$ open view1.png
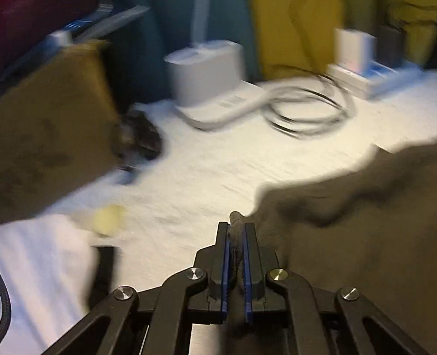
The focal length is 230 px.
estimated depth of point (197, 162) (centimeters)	20.9
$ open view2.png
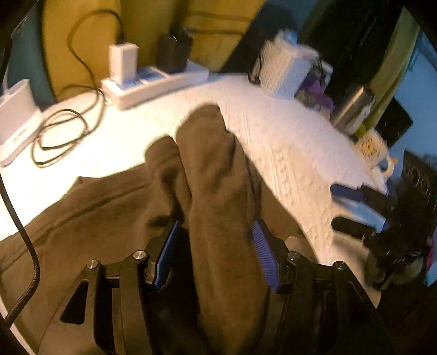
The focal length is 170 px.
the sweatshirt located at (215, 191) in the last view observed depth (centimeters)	12.2
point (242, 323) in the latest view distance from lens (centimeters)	7.8
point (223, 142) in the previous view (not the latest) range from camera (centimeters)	22.4
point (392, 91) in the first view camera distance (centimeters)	24.4
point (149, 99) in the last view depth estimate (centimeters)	21.5
